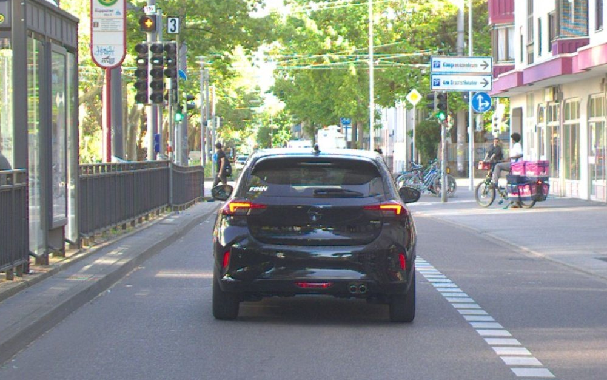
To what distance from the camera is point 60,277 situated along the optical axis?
19.3m

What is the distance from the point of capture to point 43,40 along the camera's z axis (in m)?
19.5

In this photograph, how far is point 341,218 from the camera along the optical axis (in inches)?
647

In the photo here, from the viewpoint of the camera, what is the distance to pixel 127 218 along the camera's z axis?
88.8 ft

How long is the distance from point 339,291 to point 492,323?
1388 mm

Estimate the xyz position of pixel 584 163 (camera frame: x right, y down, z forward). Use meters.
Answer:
(8.46, -0.78, 62.46)

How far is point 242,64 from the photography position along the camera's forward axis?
54.7m

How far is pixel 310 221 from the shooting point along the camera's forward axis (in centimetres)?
1641

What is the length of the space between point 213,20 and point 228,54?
4.14 feet

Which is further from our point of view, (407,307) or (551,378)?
(407,307)

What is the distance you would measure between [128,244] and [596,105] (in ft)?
121

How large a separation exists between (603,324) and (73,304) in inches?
171

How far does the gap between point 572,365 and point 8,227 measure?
17.9 feet

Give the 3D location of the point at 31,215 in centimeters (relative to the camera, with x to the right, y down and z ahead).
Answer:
(-242, 22, 1859)

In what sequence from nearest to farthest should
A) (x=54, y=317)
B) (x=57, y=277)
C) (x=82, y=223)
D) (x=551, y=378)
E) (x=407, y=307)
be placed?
1. (x=551, y=378)
2. (x=54, y=317)
3. (x=407, y=307)
4. (x=57, y=277)
5. (x=82, y=223)

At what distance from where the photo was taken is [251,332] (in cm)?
1601

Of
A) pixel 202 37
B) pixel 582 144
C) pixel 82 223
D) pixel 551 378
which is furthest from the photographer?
pixel 582 144

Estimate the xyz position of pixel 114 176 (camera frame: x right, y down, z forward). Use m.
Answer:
(-2.33, -0.16, 25.63)

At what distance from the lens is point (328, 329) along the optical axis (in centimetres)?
1620

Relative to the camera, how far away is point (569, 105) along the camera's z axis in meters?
66.0

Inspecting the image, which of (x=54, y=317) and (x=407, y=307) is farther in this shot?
(x=407, y=307)

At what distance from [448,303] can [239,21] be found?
115 feet

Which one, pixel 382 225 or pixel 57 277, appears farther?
pixel 57 277
